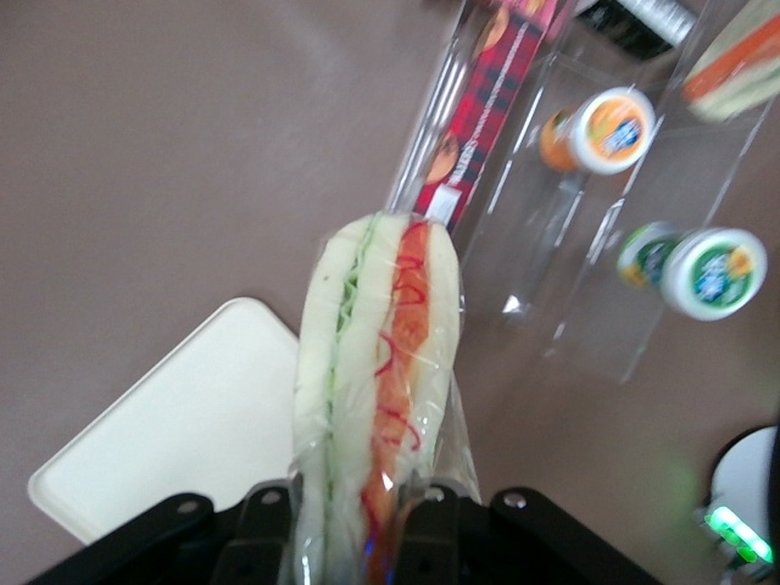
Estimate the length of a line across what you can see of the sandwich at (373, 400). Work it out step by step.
Actual size ≈ 4.4 cm
Edges: (295, 394), (444, 407)
Size in pixels = √((444 - 295)² + (407 - 394)²) = 150 px
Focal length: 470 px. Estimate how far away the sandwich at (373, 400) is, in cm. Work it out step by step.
Depth = focal length × actual size / size in pixels = 470 × 4.4 / 150 = 13.8 cm
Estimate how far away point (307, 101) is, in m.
0.474
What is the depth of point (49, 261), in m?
0.502
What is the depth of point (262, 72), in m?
0.467
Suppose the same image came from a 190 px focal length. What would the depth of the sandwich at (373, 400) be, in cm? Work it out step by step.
Depth = focal length × actual size / size in pixels = 190 × 4.4 / 150 = 5.6 cm
